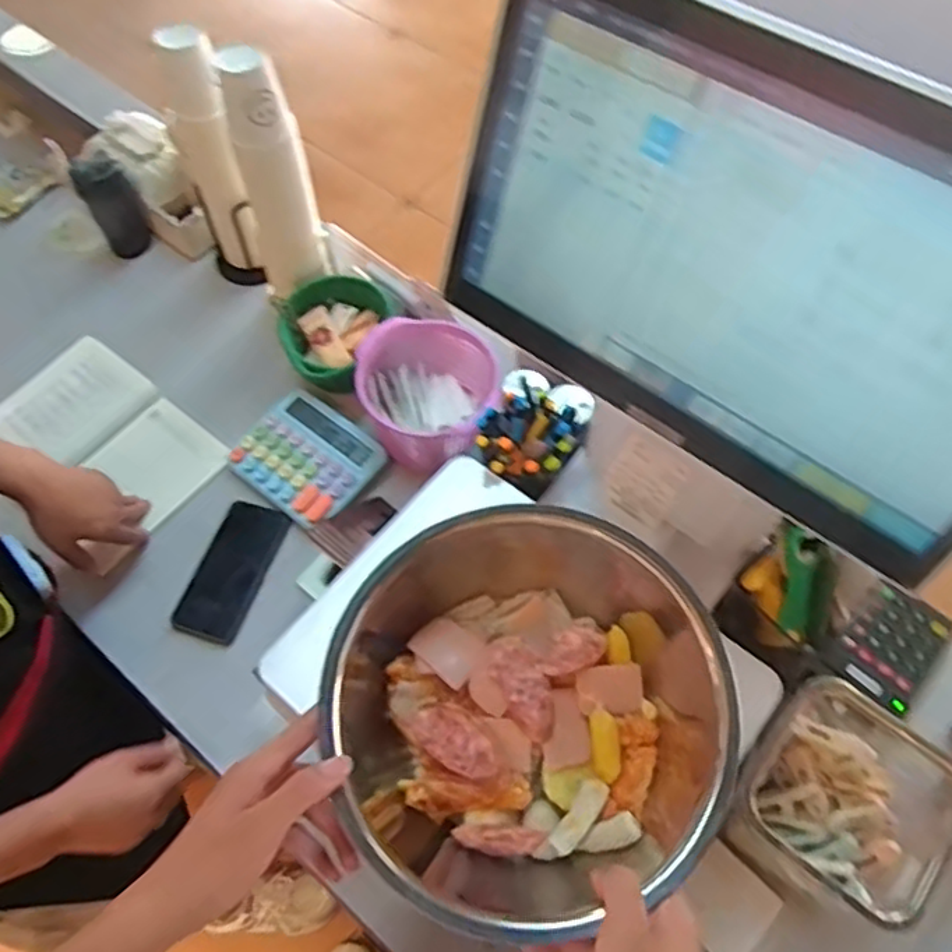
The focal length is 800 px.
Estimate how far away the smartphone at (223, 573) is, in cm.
91.5
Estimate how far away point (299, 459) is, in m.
0.95
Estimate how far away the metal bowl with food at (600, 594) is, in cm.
56.8
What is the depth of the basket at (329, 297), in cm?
100.0
